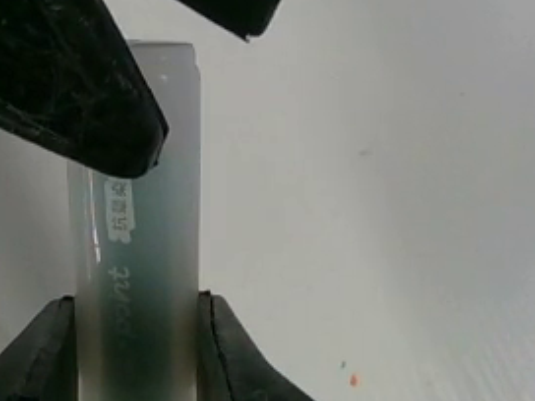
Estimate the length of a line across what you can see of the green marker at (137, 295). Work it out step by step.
True size ≈ 2.1 cm
Edge pixels: (77, 295), (197, 295)
Size in the image = 197 - 77 = 120 px
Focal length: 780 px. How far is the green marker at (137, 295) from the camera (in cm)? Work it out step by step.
Depth = focal length * true size / size in the image = 780 * 2.1 / 120 = 13.7 cm
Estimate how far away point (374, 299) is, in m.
0.329
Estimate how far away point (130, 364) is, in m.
0.134
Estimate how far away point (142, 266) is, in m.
0.130
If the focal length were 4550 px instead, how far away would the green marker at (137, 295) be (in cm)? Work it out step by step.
Depth = focal length * true size / size in the image = 4550 * 2.1 / 120 = 79.6 cm
